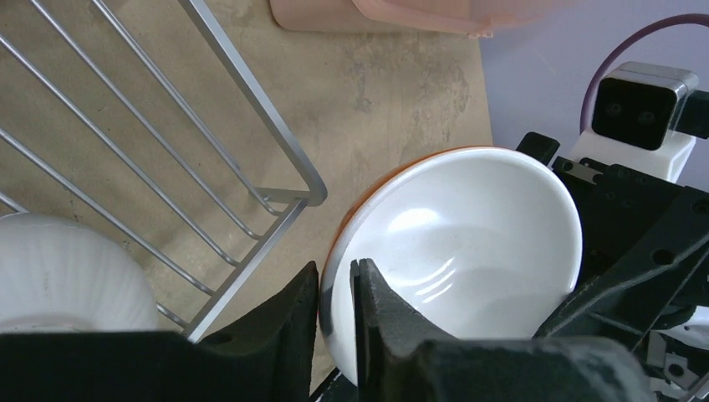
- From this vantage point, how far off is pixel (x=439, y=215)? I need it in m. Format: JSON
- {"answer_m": 0.17}
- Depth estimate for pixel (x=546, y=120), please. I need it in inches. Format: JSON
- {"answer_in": 25}
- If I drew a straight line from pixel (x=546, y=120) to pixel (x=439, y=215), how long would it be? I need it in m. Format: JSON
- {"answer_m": 0.59}
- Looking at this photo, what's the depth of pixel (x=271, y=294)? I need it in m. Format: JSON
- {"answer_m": 0.32}
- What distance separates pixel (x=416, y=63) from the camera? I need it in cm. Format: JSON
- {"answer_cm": 48}
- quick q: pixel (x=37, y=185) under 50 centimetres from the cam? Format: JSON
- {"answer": true}
